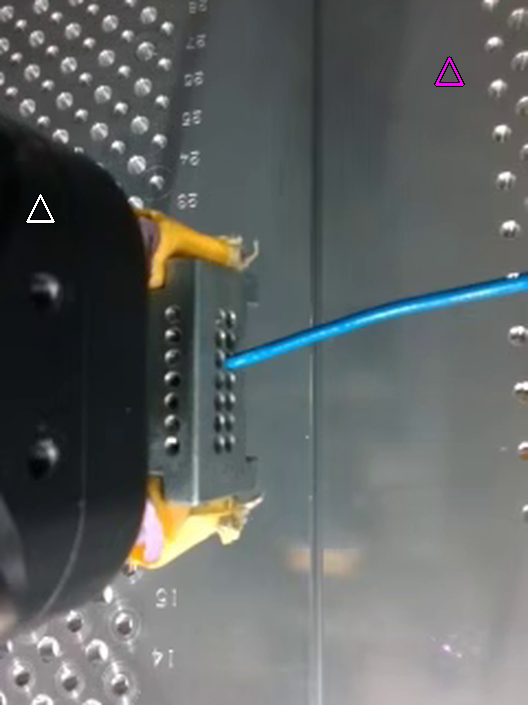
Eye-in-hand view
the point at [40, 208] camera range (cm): 7.4
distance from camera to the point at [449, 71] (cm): 26.8
